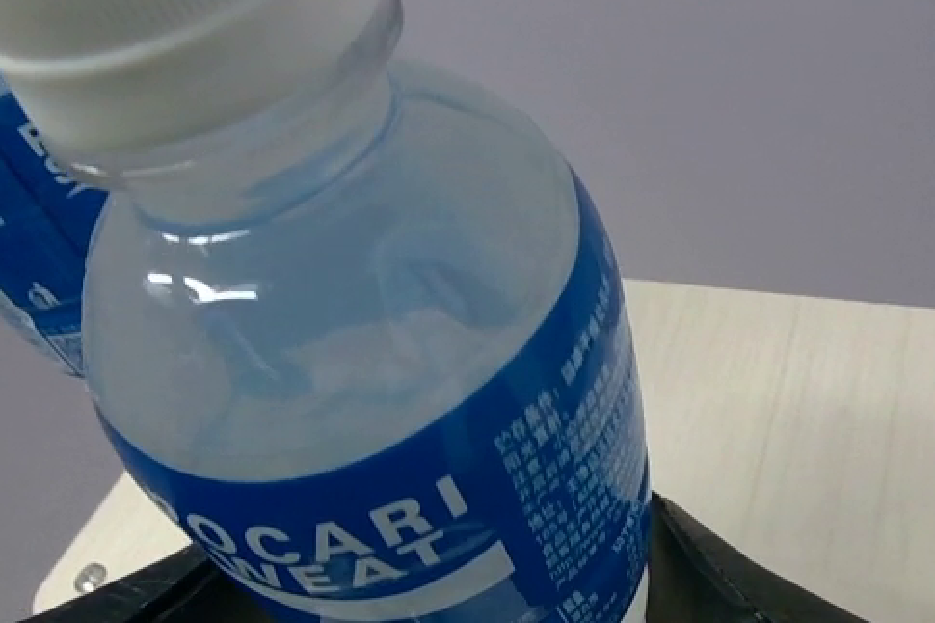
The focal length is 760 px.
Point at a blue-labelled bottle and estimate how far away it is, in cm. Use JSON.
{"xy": [359, 340], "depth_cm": 7.3}
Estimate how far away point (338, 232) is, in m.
0.07
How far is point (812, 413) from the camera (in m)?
0.24
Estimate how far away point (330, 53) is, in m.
0.07
